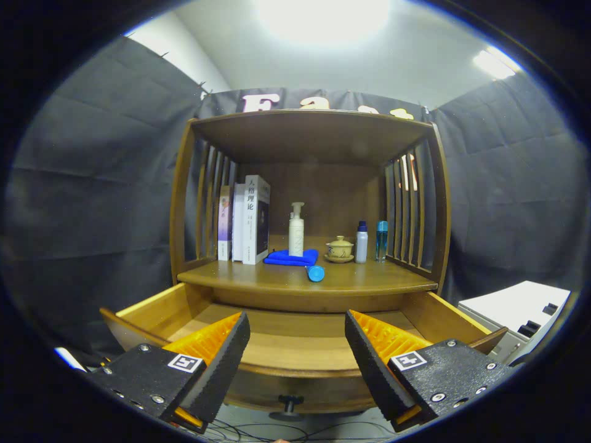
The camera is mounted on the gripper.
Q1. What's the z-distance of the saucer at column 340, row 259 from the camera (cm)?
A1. It's 55.6 cm away.

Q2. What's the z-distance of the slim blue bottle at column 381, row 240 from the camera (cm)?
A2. It's 57.9 cm away.

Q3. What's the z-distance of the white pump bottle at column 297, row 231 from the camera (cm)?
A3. It's 57.9 cm away.

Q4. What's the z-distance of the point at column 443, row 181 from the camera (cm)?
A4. It's 31.3 cm away.

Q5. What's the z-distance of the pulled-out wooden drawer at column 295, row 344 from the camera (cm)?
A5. It's 30.7 cm away.

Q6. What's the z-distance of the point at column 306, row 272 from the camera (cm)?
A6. It's 45.4 cm away.

